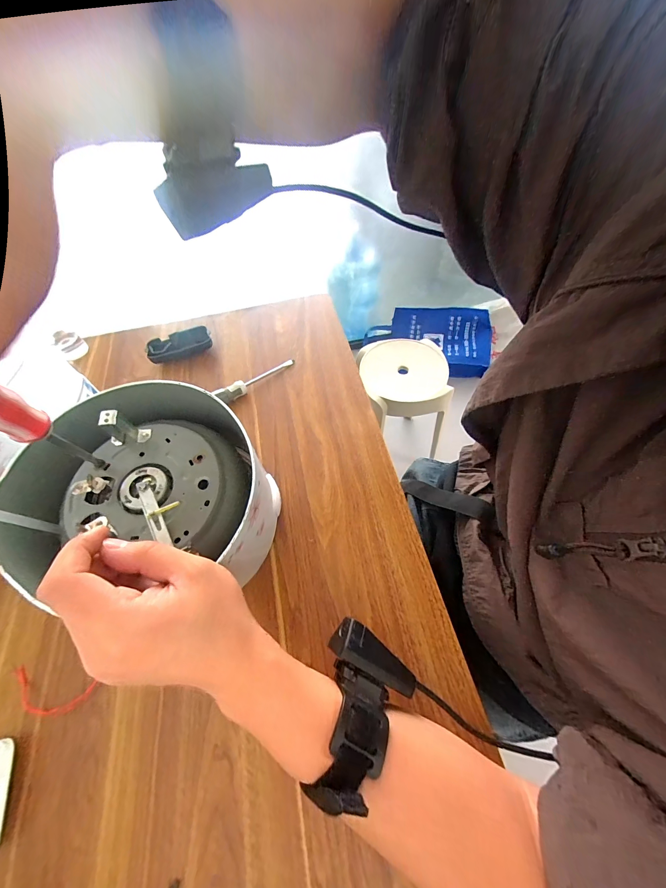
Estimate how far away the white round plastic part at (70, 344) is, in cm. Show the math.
Endpoints: (56, 331), (81, 358)
Physical size ≈ 7.1 cm
Apparent size = √((81 - 56)² + (358 - 331)²) = 37 px
Focal length ≈ 310 px
Depth = focal length × physical size / apparent size = 310 × 7.1 / 37 = 59.5 cm
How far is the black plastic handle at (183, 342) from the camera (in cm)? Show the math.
Endpoints: (146, 355), (211, 337)
Physical size ≈ 12.4 cm
Apparent size = √((211 - 146)² + (355 - 337)²) = 67 px
Depth = focal length × physical size / apparent size = 310 × 12.4 / 67 = 57.4 cm
